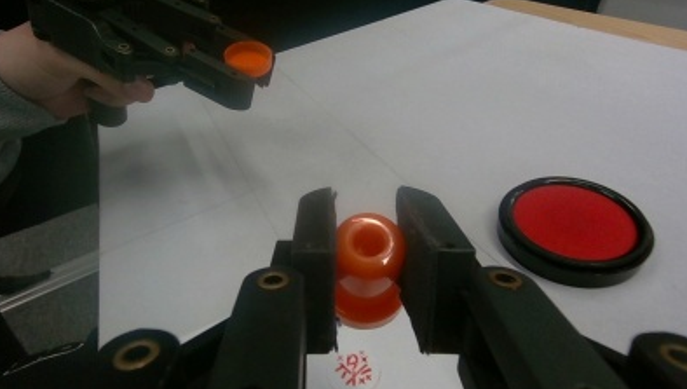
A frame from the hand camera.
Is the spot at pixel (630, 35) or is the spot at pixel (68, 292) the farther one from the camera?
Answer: The spot at pixel (68, 292) lies farther out.
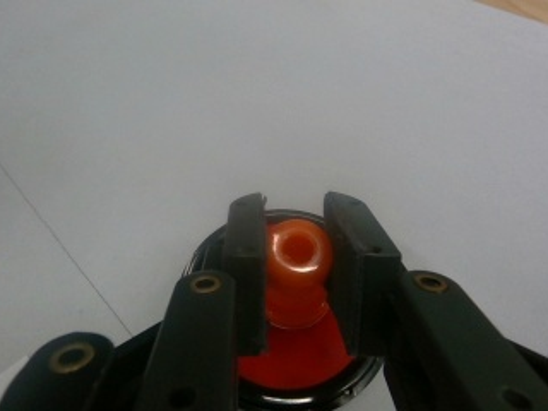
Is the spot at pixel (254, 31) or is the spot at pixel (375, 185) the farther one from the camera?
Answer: The spot at pixel (254, 31) lies farther out.
